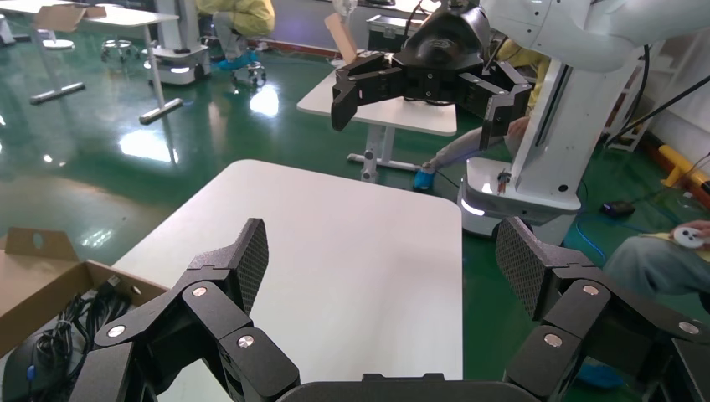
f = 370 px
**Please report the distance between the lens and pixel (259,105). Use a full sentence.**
The range from the camera to pixel (259,105) is 349.2 centimeters.

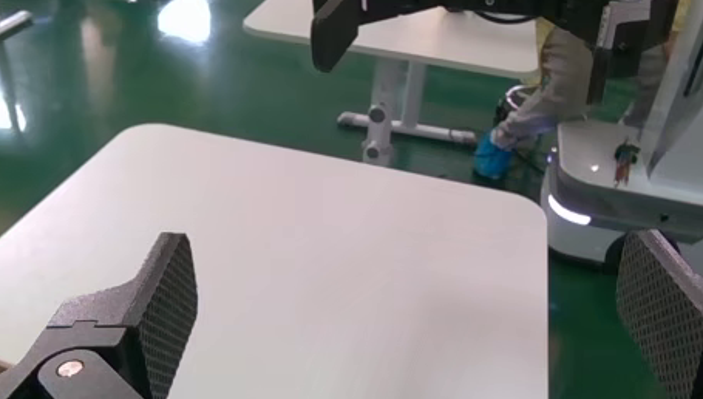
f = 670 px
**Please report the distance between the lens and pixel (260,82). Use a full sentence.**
The range from the camera to pixel (260,82) is 297.1 centimeters.

